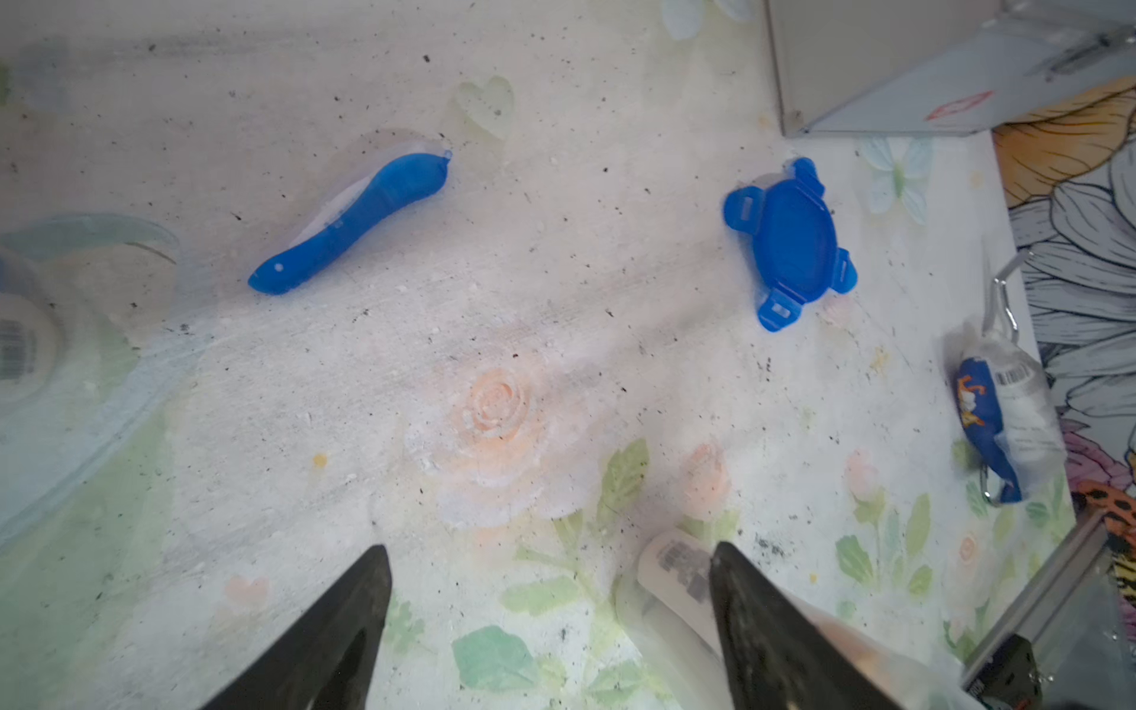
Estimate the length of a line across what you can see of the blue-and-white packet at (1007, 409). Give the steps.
True size: about 17.8 cm
Endpoints: (988, 298), (1024, 499)
Size in pixels = sqrt((1024 - 988)^2 + (499 - 298)^2) = 204 px
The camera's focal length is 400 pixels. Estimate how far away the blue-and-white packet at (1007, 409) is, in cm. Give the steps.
Distance from the camera = focal length * true size / size in pixels = 400 * 17.8 / 204 = 34.9 cm
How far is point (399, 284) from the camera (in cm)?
20.5
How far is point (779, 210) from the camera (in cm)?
28.8
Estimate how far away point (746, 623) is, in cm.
8.0
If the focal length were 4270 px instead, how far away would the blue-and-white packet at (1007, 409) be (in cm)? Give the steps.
Distance from the camera = focal length * true size / size in pixels = 4270 * 17.8 / 204 = 372.6 cm
